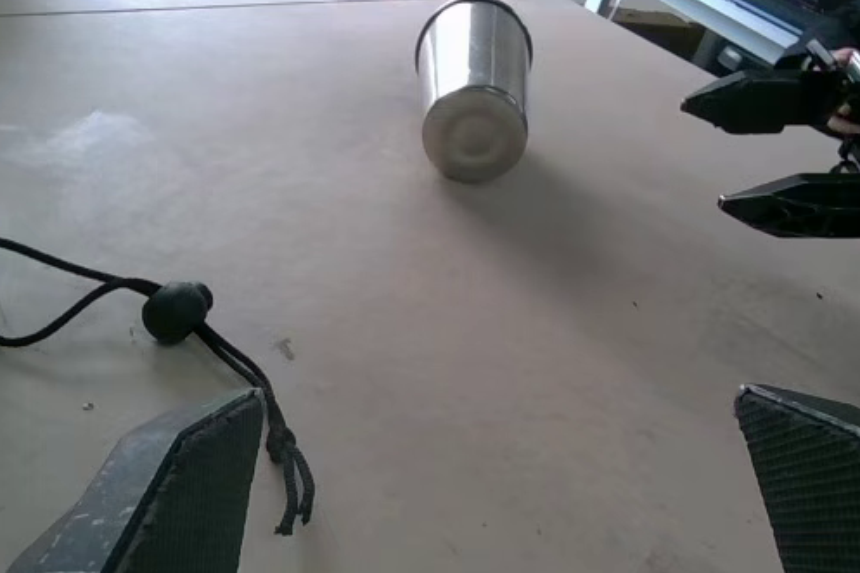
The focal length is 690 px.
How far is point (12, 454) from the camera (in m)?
0.140
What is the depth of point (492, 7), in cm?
31.6
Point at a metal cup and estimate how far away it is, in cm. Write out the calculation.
Position in the image: (474, 52)
Edges: (421, 89), (525, 89)
Span in pixels = 525 − 421 = 104 px
Actual span ≈ 4.5 cm
Depth = focal length × actual span / span in pixels = 690 × 4.5 / 104 = 29.9 cm
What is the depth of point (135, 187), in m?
0.219
